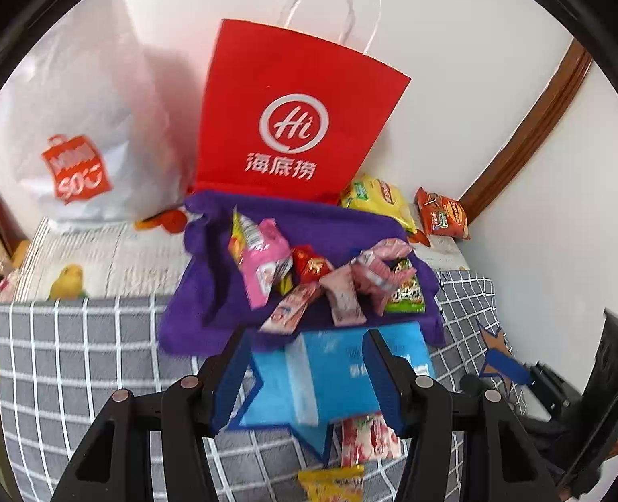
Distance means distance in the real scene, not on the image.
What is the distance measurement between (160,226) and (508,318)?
80.6cm

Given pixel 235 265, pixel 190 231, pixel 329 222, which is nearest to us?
pixel 190 231

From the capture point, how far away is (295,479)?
16.5 cm

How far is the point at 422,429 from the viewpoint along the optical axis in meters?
0.05

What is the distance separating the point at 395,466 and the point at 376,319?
0.20 m

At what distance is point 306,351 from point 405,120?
0.44 metres

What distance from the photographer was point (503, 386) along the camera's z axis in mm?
314

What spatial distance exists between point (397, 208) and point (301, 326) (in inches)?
12.77

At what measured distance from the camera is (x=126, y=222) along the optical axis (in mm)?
279

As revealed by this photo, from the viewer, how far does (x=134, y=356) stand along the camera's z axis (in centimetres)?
18.5

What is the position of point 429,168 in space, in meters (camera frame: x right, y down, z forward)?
(0.288, -0.203, 0.521)

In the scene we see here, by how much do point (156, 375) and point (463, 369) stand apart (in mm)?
433

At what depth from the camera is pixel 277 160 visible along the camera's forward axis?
0.32 m

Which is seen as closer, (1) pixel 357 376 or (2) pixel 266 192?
(1) pixel 357 376

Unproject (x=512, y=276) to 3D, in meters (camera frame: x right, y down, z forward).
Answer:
(0.551, 0.055, 0.500)

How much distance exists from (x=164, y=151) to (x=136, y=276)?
0.16 metres

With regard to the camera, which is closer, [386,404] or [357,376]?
[386,404]

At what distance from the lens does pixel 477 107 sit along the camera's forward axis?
37.7 cm

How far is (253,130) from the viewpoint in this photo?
0.27 metres

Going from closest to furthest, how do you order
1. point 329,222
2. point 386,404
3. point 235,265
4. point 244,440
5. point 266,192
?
point 386,404, point 244,440, point 235,265, point 266,192, point 329,222

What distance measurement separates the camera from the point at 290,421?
0.21 m

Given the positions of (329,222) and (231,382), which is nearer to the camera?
(231,382)

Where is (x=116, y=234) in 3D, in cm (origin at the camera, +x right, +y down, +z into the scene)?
(-26.4, -2.9, 26.5)
